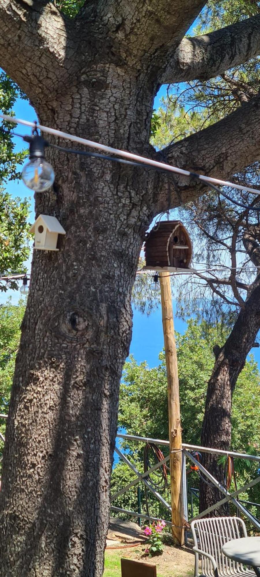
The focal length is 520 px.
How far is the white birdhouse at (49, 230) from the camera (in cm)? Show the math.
Endpoints: (47, 215), (47, 250)
Actual span ≈ 15.5 cm
Span in the image = 250 - 215 = 35 px
Depth = focal length × actual span / span in the image = 520 × 15.5 / 35 = 230.3 cm
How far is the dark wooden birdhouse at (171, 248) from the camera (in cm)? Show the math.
Endpoints: (168, 220), (168, 269)
Actual span ≈ 28.7 cm
Span in the image = 269 - 220 = 49 px
Depth = focal length × actual span / span in the image = 520 × 28.7 / 49 = 304.6 cm
